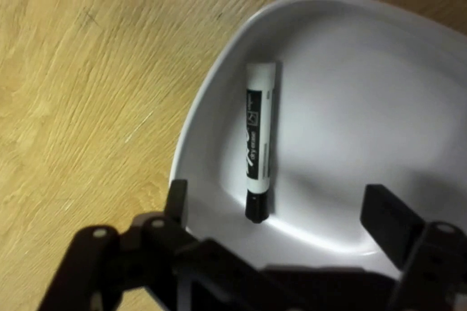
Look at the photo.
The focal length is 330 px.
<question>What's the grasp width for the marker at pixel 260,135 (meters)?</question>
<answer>Best guess: 0.017 meters.</answer>
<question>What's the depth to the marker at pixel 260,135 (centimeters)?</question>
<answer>It's roughly 22.6 centimeters from the lens.</answer>
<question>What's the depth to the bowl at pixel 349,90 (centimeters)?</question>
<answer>Close to 21.0 centimeters.</answer>
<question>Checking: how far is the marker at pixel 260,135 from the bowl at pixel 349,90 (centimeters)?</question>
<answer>That's roughly 6.2 centimeters.</answer>
